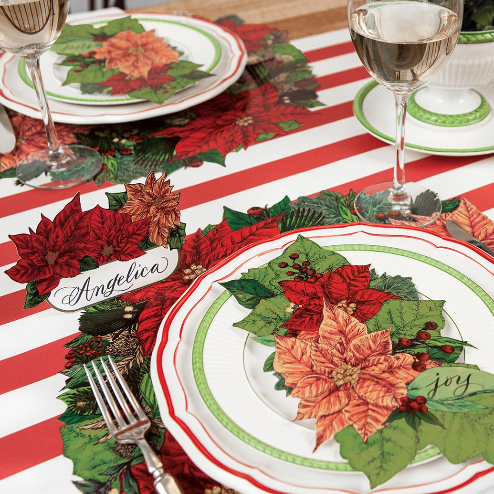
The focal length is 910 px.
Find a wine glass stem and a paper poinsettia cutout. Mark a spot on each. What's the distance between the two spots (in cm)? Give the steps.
Wine glass stem: pixel (46, 116), depth ≈ 74.3 cm
Paper poinsettia cutout: pixel (97, 236), depth ≈ 62.4 cm
Offset in the image plane ≈ 11.7 cm
Depth offset = 74.3 - 62.4 = 11.9 cm
Straight-line distance = √(offset in the image plane² + depth offset²) = √(11.7² + 11.9²) = 16.7 cm
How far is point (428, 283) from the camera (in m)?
0.57
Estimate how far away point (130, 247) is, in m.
0.63
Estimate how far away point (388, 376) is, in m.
0.53
